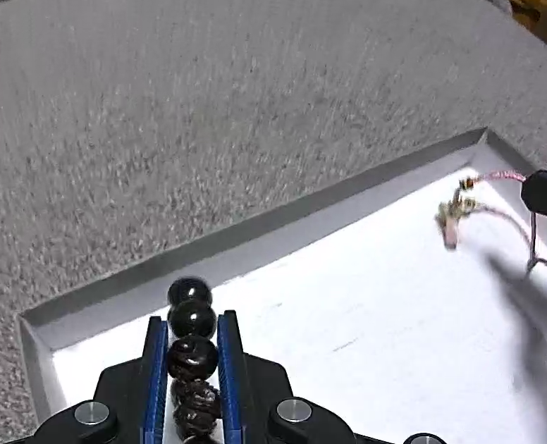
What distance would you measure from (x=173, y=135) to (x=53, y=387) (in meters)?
0.172

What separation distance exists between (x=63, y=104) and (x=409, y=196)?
0.788 feet

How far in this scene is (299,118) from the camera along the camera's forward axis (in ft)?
0.974

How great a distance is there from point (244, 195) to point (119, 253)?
0.076 m

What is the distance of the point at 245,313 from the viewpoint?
7.67 inches

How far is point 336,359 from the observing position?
7.39 inches

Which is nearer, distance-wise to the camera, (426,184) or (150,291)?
(150,291)

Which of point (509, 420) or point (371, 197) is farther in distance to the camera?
point (371, 197)

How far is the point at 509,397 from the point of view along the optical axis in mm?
185

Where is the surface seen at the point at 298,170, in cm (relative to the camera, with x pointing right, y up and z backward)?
(1.5, 3.1, -26.2)

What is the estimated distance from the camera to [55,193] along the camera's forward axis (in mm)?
224

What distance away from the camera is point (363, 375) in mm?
185

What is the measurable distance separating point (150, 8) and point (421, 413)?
1.341 feet

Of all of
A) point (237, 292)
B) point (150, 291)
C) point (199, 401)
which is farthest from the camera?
point (237, 292)

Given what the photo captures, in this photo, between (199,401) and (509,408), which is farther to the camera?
(509,408)

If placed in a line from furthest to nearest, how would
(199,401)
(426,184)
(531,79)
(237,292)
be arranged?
(531,79), (426,184), (237,292), (199,401)

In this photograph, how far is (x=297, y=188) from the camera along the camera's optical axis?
0.820ft

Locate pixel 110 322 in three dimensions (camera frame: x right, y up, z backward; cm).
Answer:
(-6.9, -4.4, -17.3)

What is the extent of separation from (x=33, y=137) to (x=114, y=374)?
223 millimetres

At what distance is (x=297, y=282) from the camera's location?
209 millimetres

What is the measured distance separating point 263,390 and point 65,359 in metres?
0.121

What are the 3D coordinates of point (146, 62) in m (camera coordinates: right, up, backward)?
(-0.098, 0.128, -0.319)

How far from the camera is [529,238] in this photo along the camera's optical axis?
0.253 metres
